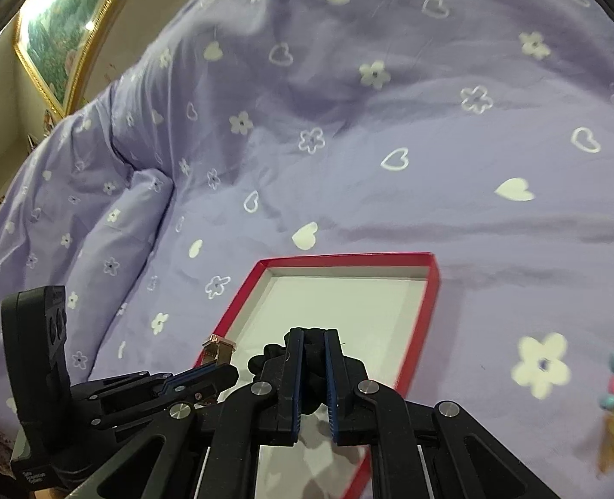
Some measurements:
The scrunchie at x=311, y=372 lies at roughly 11.2 cm from the camera.
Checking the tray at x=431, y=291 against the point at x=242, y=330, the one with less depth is the tray at x=431, y=291.
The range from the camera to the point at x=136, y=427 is 9.4 cm.
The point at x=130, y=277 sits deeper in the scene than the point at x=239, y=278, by 20.8 cm.
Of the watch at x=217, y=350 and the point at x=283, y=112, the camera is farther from the point at x=283, y=112.
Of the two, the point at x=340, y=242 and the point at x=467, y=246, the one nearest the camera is the point at x=467, y=246.
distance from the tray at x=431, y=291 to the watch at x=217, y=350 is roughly 17.2 cm
